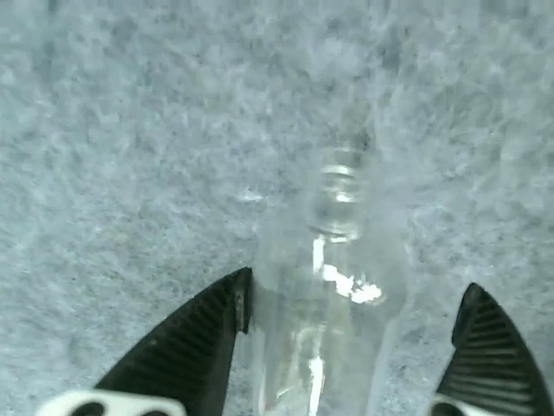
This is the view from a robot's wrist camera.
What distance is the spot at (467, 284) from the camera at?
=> 0.129 metres
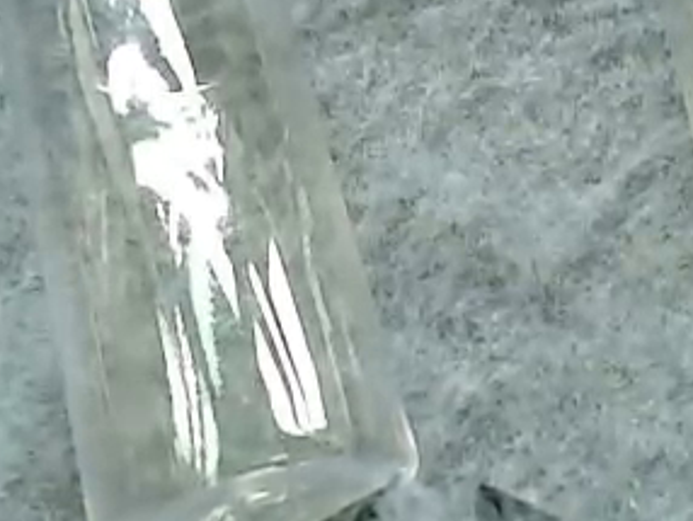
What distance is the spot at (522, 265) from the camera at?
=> 0.170 metres
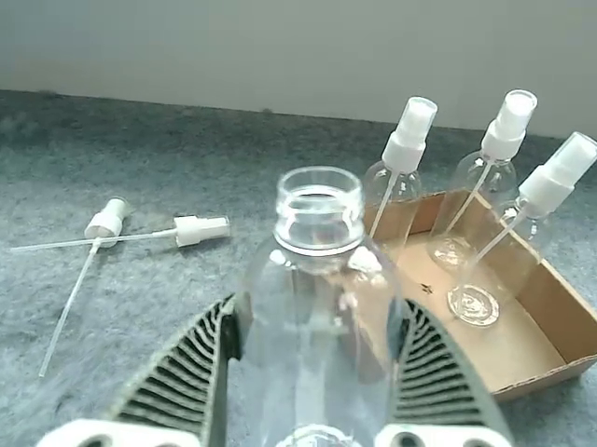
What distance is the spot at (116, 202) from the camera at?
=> 0.339 metres
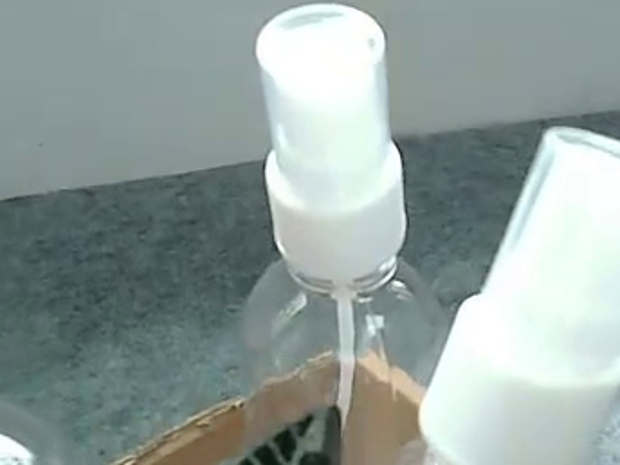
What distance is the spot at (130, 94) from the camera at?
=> 0.354 metres
